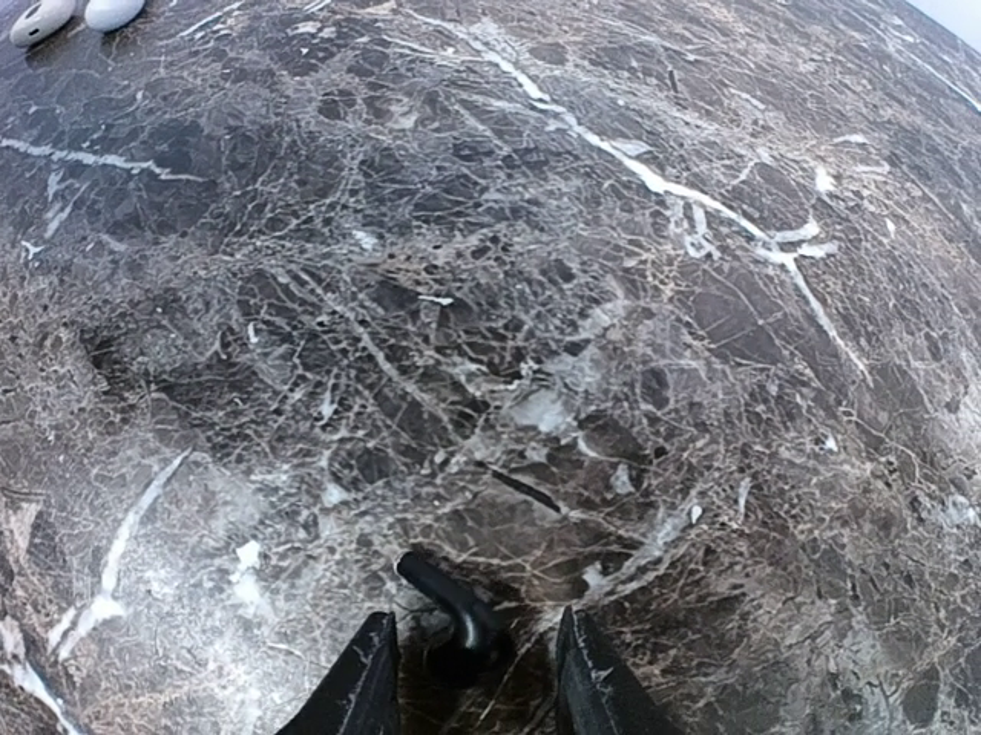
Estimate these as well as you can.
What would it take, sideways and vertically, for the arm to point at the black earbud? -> Right: 0.0 cm and down: 0.6 cm.
